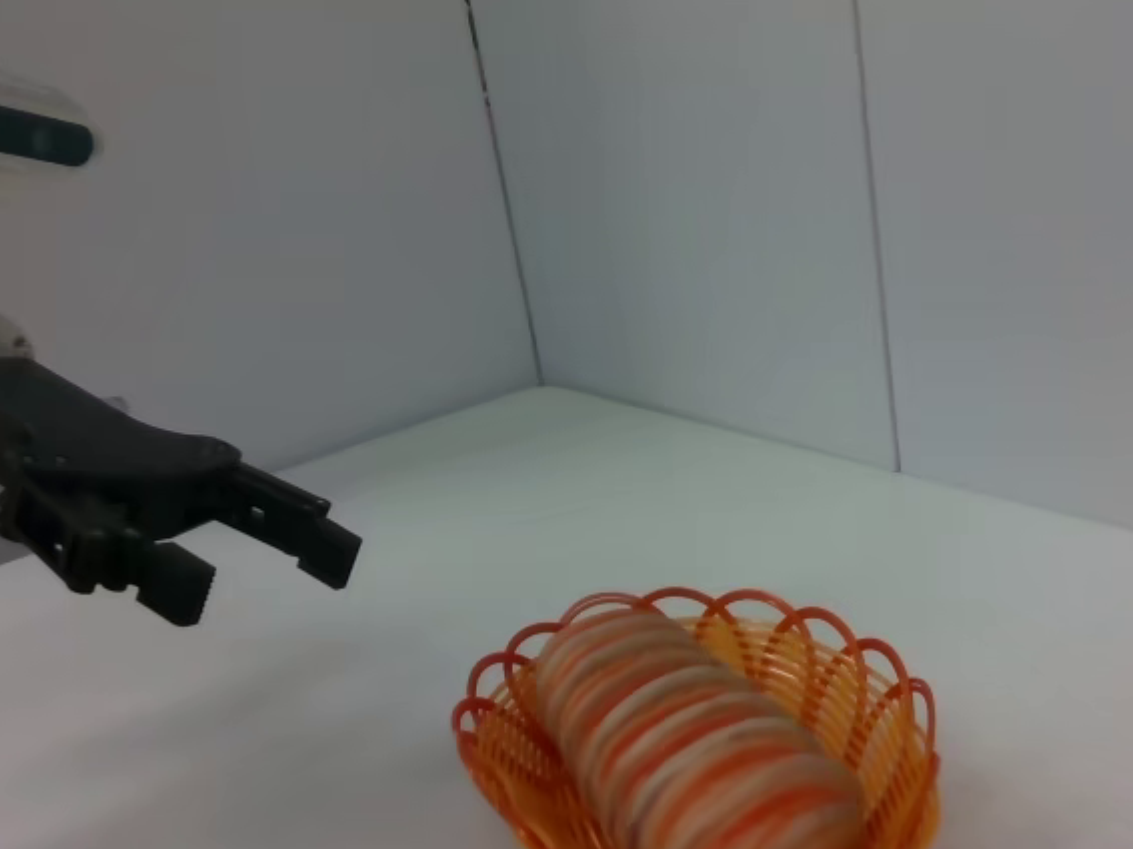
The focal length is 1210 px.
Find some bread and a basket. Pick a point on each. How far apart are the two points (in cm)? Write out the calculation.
Bread: pixel (723, 803), depth ~ 30.4 cm
Basket: pixel (861, 709), depth ~ 36.9 cm
Offset across the image ~ 4.9 cm
Depth offset = 36.9 - 30.4 = 6.5 cm
Straight-line distance = sqrt(offset across the image**2 + depth offset**2) = sqrt(4.9**2 + 6.5**2) = 8.1 cm
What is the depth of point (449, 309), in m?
0.902
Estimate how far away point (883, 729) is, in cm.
35.6
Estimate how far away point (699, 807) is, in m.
0.305
